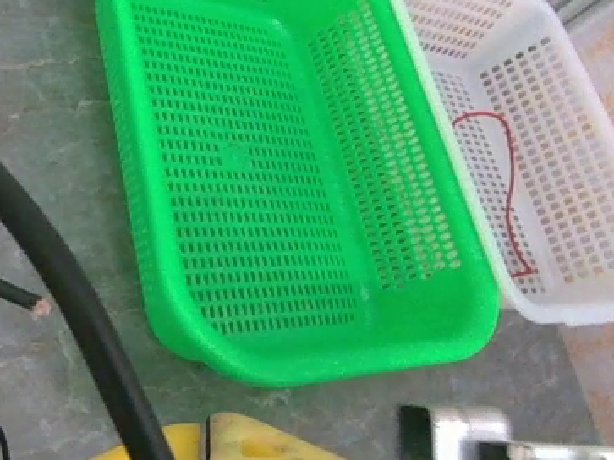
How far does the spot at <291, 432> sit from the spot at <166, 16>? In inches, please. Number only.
13.3
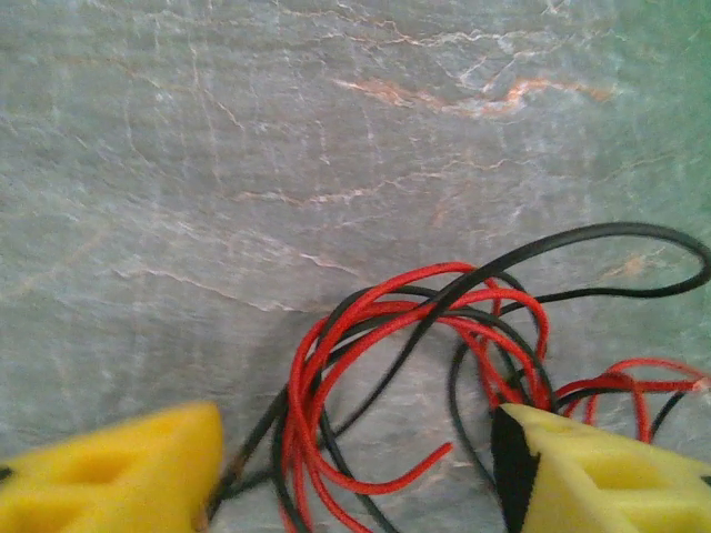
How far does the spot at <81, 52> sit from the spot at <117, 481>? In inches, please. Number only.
6.0
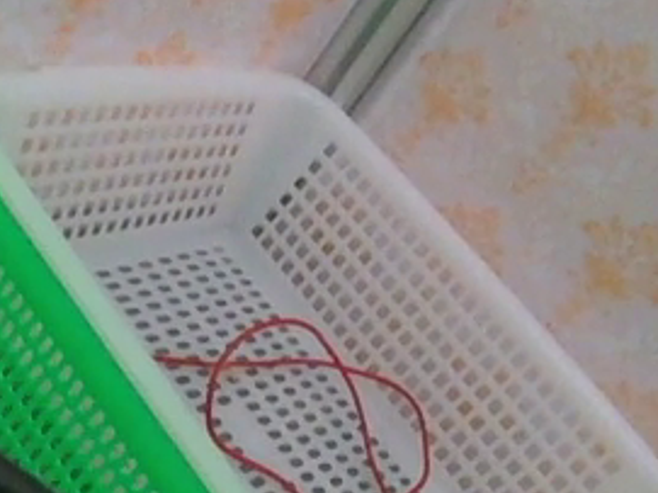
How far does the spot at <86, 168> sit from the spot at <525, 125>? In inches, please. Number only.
9.8
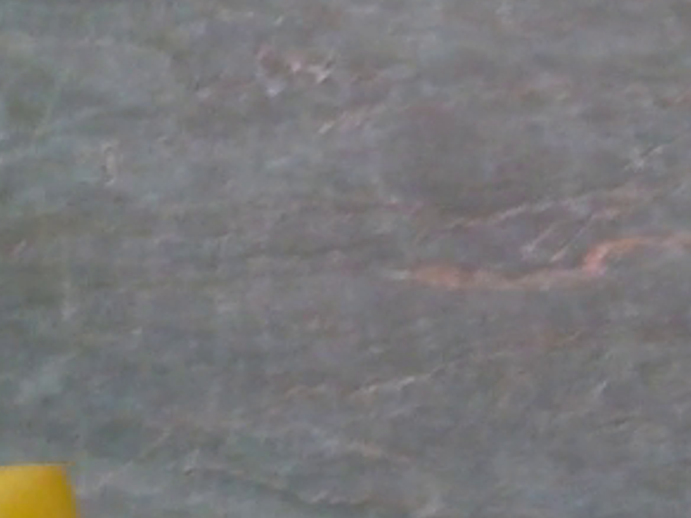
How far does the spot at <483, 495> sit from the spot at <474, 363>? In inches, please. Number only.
2.2
